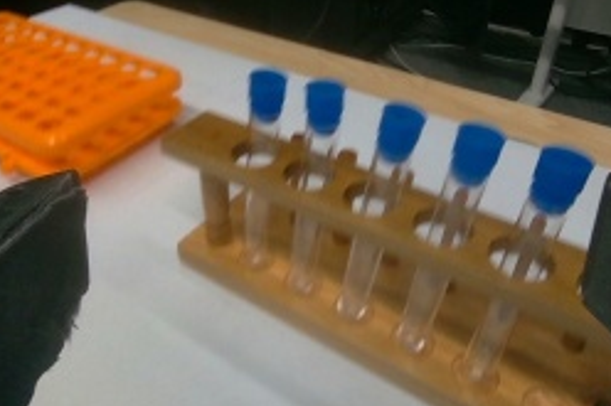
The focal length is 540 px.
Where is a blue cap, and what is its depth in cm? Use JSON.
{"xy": [562, 171], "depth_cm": 16.5}
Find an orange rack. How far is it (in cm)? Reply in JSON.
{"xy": [48, 97], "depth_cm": 37.5}
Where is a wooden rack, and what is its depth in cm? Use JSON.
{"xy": [572, 385], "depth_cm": 22.5}
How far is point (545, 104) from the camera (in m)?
1.68
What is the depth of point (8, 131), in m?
0.35
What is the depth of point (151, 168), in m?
0.38
